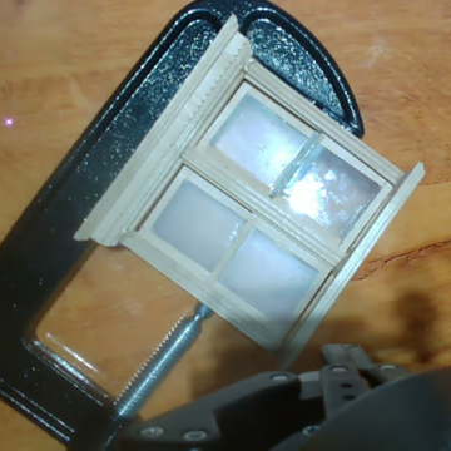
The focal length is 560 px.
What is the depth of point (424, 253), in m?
0.372
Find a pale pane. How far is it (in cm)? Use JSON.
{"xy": [197, 224], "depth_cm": 35.1}
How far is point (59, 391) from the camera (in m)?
0.352
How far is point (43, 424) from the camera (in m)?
0.352
